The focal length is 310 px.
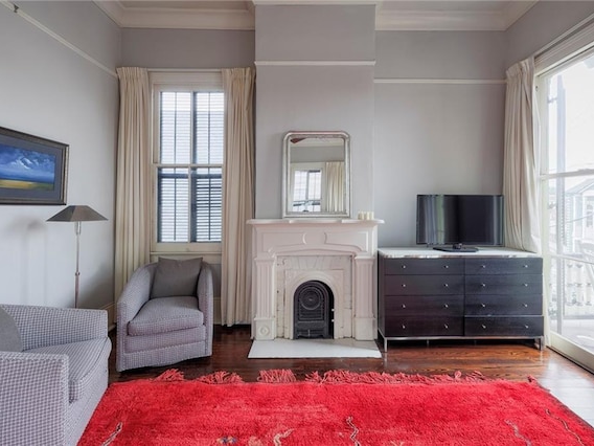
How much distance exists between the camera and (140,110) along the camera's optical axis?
11.8ft

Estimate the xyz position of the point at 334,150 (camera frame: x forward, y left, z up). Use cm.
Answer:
(329, -40, 77)

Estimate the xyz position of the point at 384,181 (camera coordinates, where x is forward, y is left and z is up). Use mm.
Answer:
(3688, -1043, 493)

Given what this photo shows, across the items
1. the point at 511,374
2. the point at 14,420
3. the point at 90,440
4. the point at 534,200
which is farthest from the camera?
the point at 534,200

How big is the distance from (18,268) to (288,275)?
227 cm

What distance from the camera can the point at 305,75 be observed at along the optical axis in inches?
128

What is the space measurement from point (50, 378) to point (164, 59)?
347cm

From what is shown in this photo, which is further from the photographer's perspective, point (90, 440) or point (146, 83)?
point (146, 83)

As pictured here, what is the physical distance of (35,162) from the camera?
254 centimetres

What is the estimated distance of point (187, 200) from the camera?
12.4 feet

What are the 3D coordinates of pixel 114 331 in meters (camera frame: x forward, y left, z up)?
(3.48, 2.04, -1.21)

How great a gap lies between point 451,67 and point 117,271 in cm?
457

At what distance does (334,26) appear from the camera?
324 cm

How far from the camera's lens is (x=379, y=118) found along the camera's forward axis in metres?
3.68

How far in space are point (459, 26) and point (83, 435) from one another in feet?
16.6

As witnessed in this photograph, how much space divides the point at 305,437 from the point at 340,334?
147 centimetres

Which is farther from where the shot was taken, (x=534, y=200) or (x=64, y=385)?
(x=534, y=200)

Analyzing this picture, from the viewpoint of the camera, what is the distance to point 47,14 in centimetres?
266

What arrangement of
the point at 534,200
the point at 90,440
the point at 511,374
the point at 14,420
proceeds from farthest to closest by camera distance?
the point at 534,200 > the point at 511,374 > the point at 90,440 > the point at 14,420

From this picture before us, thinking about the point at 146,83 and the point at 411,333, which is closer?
the point at 411,333

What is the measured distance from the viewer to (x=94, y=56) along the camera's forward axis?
10.6 ft

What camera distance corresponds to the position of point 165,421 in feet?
6.47

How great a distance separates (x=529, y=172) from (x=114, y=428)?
416 centimetres
